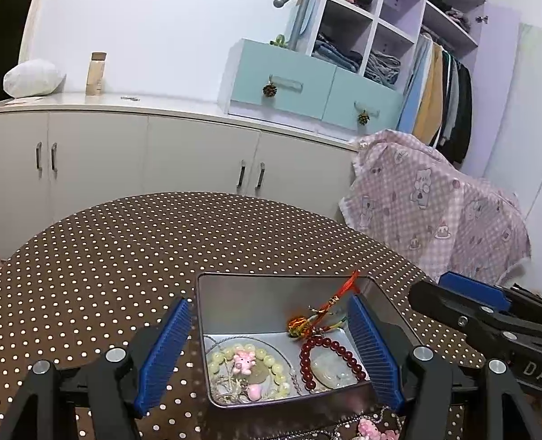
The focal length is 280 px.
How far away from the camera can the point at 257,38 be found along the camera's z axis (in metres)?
1.12

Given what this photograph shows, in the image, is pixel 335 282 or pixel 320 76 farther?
pixel 320 76

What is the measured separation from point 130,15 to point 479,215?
5.370 ft

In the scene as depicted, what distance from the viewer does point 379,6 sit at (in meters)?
0.84

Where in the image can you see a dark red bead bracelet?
[315, 355]

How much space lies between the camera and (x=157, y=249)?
0.930 feet

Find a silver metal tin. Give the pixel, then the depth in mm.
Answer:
(243, 306), 194 mm

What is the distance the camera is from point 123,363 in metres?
0.07

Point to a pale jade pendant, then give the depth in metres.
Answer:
[331, 371], 0.196 metres

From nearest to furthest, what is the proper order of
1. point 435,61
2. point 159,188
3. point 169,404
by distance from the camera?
point 169,404 → point 159,188 → point 435,61

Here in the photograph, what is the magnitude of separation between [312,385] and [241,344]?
0.07 metres

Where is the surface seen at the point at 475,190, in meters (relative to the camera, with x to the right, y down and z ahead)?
(0.631, -0.096, 0.688)

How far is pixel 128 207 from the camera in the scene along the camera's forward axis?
34.1 cm

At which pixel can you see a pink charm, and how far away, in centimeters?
(245, 362), 17.5 centimeters

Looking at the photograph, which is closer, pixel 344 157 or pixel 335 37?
pixel 344 157

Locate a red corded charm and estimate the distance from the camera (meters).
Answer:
(315,315), 0.200 meters

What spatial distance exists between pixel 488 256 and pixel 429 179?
1.424 feet

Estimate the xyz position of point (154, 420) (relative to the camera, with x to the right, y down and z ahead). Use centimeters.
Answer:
(-7.2, 12.3, 12.8)

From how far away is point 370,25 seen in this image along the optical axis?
89.0cm

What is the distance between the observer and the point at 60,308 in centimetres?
17.2

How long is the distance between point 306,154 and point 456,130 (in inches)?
32.68

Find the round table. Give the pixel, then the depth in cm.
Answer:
(97, 265), 23.2 cm

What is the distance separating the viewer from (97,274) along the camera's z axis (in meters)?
0.22
